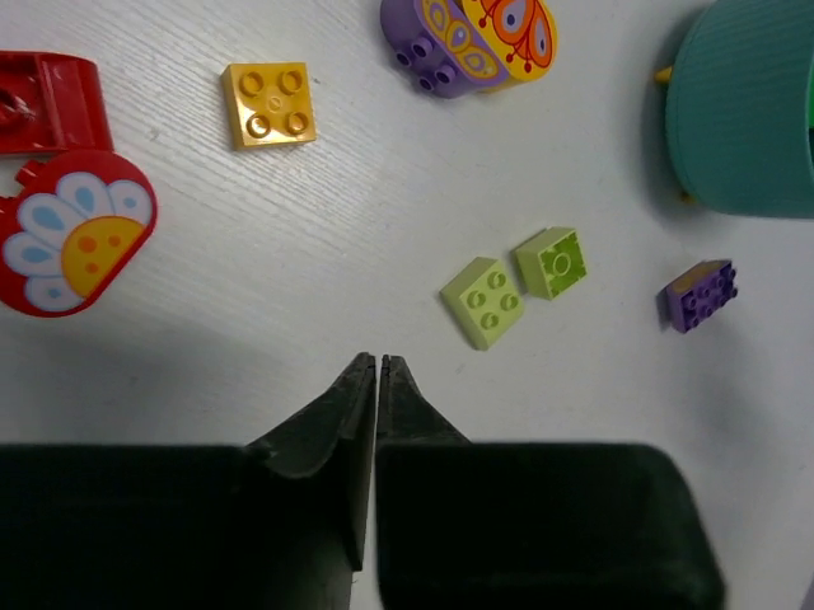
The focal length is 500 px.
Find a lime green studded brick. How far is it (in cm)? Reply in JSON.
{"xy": [481, 298], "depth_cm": 26.9}
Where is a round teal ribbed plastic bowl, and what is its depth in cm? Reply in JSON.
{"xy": [742, 70], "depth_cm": 26.6}
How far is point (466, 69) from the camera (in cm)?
22.6
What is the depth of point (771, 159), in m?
0.268
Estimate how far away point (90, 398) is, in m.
0.210
